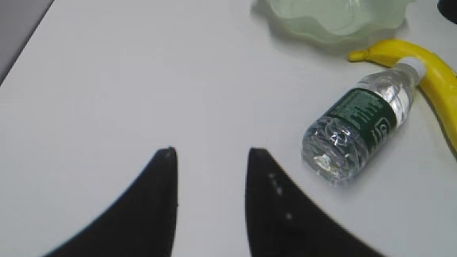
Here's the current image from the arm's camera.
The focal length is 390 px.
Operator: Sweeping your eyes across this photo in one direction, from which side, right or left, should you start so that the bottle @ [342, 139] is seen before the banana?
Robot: left
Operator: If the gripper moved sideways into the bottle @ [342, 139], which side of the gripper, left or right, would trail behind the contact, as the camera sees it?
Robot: left
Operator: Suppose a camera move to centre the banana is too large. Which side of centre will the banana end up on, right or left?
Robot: left
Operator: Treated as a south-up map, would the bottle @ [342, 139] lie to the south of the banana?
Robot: no
